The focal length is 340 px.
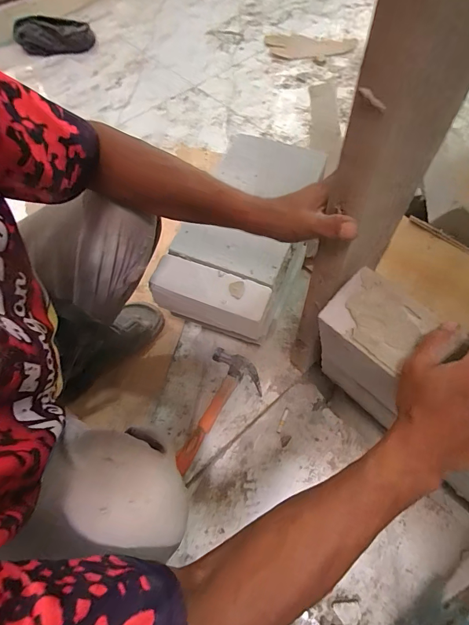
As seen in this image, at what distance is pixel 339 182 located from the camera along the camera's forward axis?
304 millimetres

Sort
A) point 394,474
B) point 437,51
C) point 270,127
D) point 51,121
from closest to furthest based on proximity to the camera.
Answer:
point 437,51, point 394,474, point 51,121, point 270,127

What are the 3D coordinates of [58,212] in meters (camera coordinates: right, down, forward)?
(-0.217, -0.124, 0.450)

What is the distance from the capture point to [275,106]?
3.741ft

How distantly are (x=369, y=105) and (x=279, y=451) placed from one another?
57.8 cm

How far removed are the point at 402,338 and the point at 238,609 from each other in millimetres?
262

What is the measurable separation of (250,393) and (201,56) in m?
1.243

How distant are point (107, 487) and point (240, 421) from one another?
40.4cm

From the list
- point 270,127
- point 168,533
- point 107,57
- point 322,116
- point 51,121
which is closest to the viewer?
point 168,533

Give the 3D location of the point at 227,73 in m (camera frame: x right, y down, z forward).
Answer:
(-0.019, -0.847, 1.256)

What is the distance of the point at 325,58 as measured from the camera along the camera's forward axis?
1247 mm

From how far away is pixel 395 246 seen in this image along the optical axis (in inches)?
30.57

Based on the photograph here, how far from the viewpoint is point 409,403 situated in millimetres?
280

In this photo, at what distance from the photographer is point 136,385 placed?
724mm

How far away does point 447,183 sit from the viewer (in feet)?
2.592

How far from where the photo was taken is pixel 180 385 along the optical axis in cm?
72.5

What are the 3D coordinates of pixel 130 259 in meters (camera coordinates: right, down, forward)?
(-0.146, -0.074, 0.504)

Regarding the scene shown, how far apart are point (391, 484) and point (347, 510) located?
0.133 ft

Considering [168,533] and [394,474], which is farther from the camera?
[168,533]

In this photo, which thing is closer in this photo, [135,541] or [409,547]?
[135,541]

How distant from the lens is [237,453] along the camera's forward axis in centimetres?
64.9

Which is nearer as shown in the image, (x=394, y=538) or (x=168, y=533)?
(x=168, y=533)

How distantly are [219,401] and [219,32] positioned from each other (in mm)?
1407
